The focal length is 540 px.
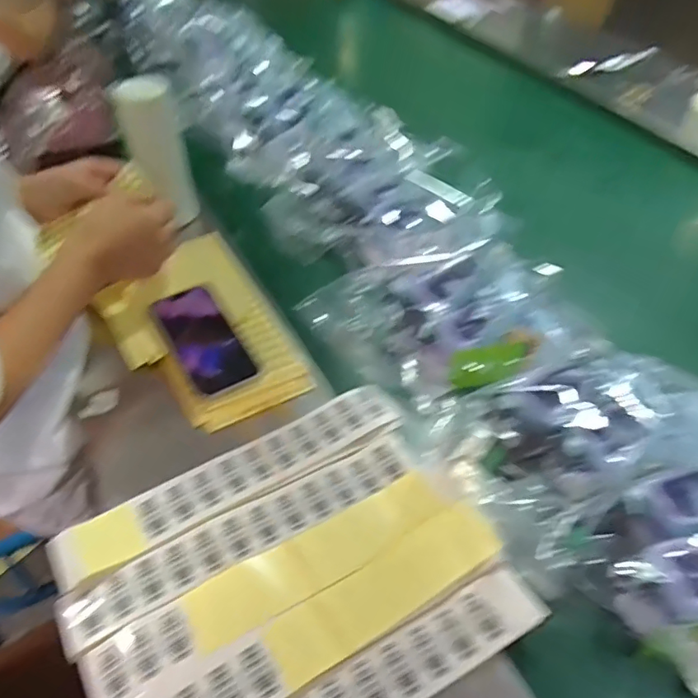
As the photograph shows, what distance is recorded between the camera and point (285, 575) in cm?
41.8

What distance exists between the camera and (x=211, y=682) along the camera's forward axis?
360 mm

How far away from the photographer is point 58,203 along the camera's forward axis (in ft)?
2.185

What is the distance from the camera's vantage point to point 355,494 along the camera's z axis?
479 mm

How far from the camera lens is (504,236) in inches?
29.77

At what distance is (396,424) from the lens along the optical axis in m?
0.527

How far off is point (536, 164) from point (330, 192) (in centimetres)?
47.2

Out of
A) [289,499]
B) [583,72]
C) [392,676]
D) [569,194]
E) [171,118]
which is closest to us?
[392,676]

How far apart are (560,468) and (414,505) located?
0.469ft

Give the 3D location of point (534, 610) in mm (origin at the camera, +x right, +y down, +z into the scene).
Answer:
(143, 203, 402)

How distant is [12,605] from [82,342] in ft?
1.412

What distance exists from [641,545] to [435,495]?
0.159 metres

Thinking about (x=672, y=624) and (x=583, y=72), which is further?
(x=583, y=72)

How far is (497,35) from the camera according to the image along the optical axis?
1311 mm

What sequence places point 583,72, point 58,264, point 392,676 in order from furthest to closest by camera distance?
point 583,72 → point 58,264 → point 392,676

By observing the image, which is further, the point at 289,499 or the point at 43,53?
the point at 43,53

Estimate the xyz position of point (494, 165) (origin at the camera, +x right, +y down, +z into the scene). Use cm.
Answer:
(26.4, -32.6, 105.2)

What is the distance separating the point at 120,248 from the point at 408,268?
30.8cm

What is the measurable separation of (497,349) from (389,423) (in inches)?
5.99

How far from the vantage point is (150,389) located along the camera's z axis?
2.277 ft

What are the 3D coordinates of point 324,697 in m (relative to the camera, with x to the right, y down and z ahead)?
(-0.018, 0.248, 0.358)

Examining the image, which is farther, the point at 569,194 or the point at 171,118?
the point at 569,194

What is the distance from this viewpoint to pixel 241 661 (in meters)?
0.370
